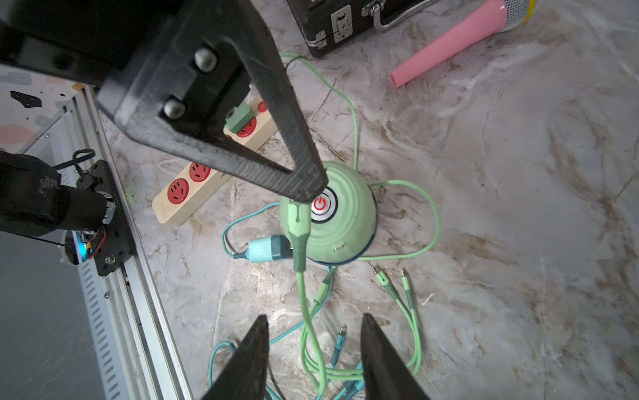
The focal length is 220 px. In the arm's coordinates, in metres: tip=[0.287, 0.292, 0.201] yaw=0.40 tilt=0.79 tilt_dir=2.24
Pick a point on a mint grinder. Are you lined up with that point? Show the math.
Mint grinder: at (332, 221)
Spot straight below the gripper: (356, 291)
Error right in the image ≈ -0.004 m
Error up in the image ≈ 0.055 m
Image right, in the arm's axes = (cos(yaw), sin(yaw)) = (cos(0.40), sin(0.40)) = (0.921, 0.389)
Image up, in the arm's axes = (-sin(yaw), cos(yaw)) = (-0.389, 0.921)
Move = error right × image right + error up × image up = -0.004 × (0.921, 0.389) + 0.055 × (-0.389, 0.921) = (-0.025, 0.049) m
New position = tip + move = (0.287, 0.292) + (-0.025, 0.049) = (0.262, 0.341) m
Distance to move = √((-0.025)² + 0.049²) = 0.055 m
Lined up (within 0.02 m)? 0.055 ≥ 0.02, so no
